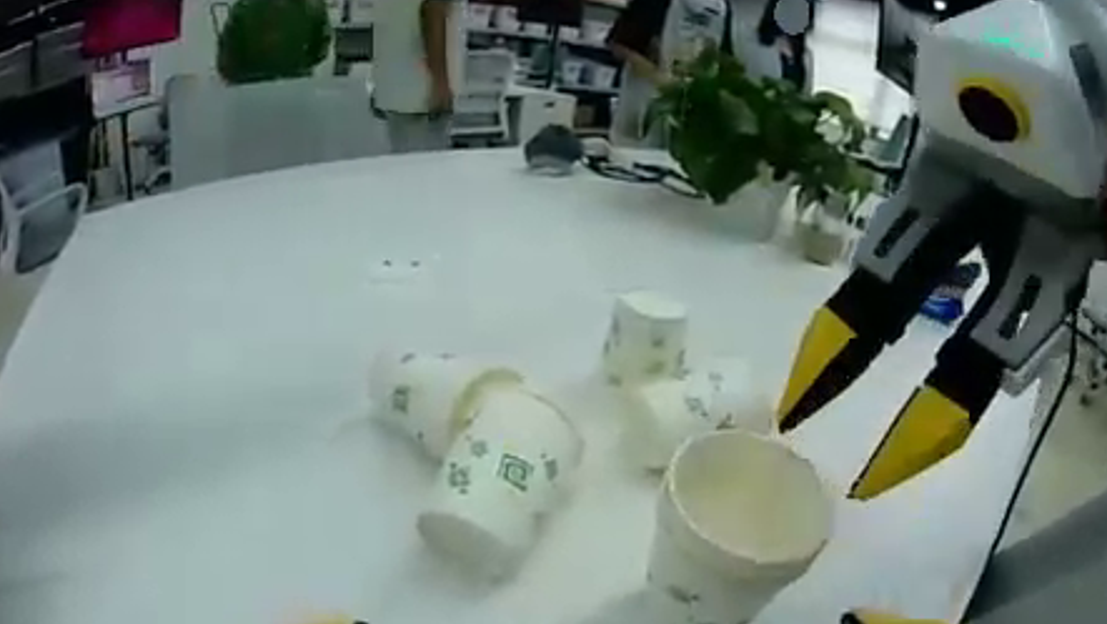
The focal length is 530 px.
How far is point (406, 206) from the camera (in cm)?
73.6
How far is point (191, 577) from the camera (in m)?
0.214
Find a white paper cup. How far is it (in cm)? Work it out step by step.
Location: (514, 459)
Opposite edges: (453, 557), (550, 402)
Apparent span = √((550 - 453)² + (557 - 402)²) = 183 px
Actual span ≈ 9.9 cm
Distance from the camera = focal length × actual span / apparent span = 530 × 9.9 / 183 = 28.7 cm
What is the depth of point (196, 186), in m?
0.755
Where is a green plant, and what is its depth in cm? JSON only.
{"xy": [742, 129], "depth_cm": 71.8}
